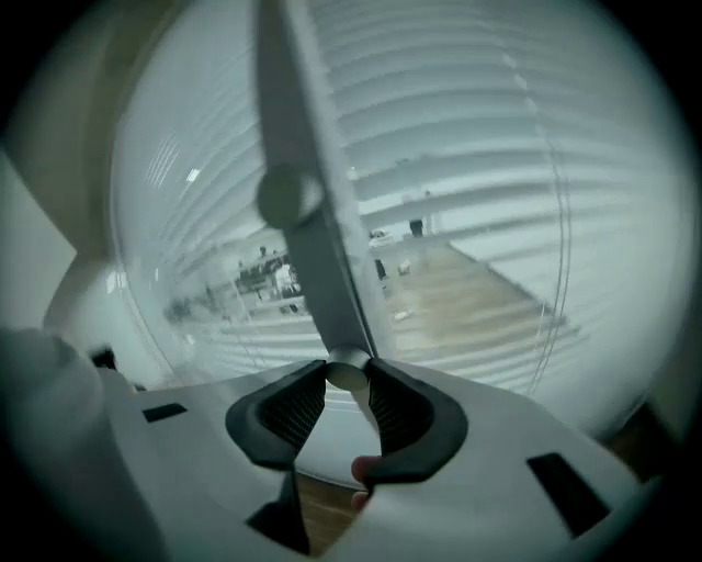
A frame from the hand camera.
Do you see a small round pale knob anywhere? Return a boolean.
True
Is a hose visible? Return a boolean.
False
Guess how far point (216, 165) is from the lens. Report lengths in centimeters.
Looking through the camera, point (216, 165) is about 14.8 cm away.
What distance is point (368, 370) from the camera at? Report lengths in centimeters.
The depth of point (368, 370) is 9.6 cm.
